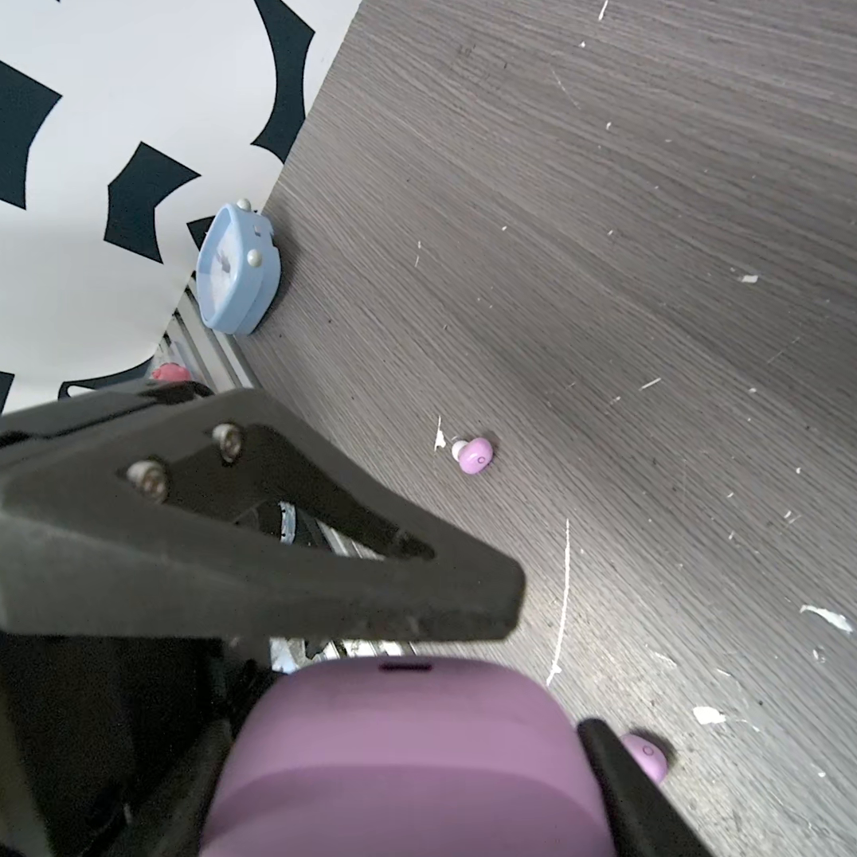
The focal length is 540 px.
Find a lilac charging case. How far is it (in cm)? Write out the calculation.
Pixel: (410, 789)
Opposite edges: (217, 785), (596, 785)
Size in the image = 596 - 217 = 379 px
True size ≈ 5.1 cm
Distance = focal length · true size / size in the image = 540 · 5.1 / 379 = 7.3 cm
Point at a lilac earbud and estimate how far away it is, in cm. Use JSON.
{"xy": [474, 451], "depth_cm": 30.8}
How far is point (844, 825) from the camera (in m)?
0.195
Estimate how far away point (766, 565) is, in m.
0.220
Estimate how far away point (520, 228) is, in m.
0.322
